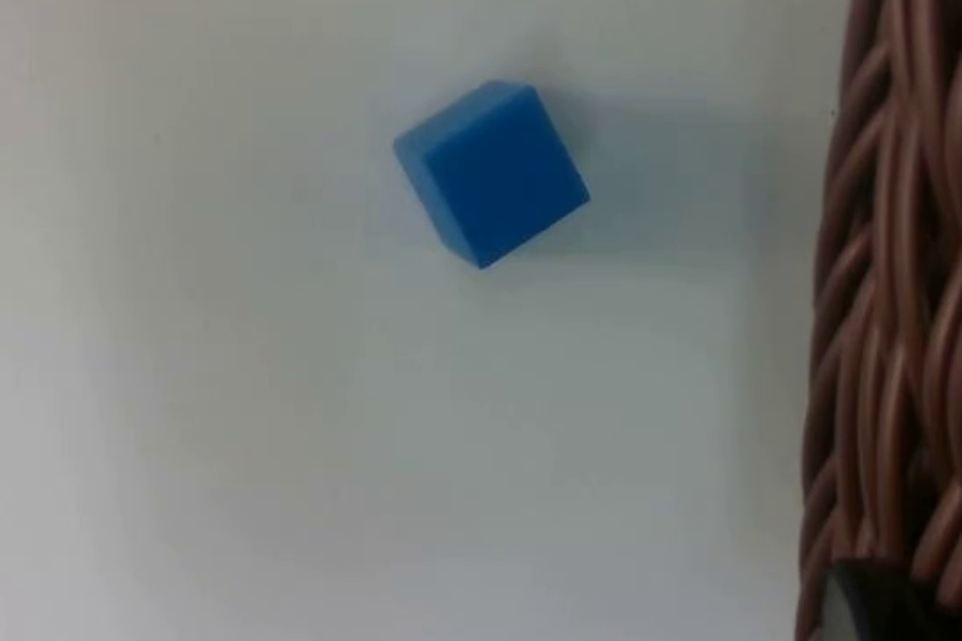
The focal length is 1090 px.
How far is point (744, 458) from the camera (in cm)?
30.5
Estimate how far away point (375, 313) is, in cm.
26.3
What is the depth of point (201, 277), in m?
0.249
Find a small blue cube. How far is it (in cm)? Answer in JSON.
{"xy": [488, 174], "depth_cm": 23.7}
